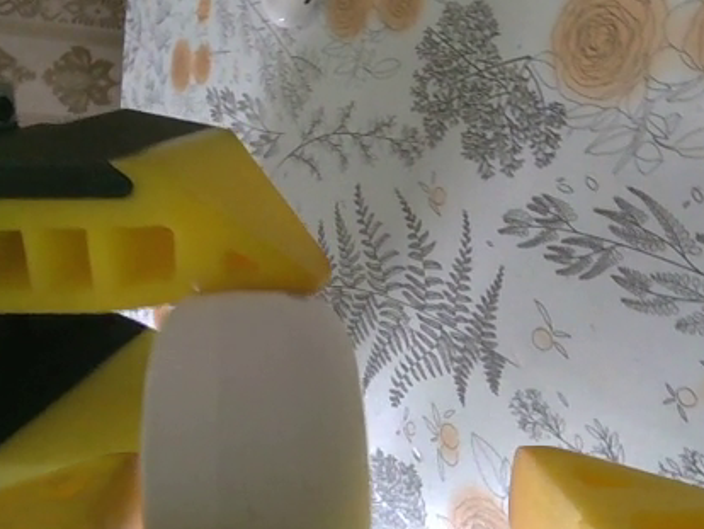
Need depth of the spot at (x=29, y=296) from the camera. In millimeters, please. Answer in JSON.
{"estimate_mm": 107}
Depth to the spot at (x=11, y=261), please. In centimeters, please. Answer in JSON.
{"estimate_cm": 10.8}
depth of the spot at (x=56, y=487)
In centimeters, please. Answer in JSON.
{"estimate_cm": 7.9}
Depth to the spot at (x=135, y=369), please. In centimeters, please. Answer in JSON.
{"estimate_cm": 14.8}
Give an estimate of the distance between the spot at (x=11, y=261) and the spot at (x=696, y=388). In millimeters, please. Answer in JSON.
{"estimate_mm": 185}
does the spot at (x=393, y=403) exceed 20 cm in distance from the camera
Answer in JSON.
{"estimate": true}
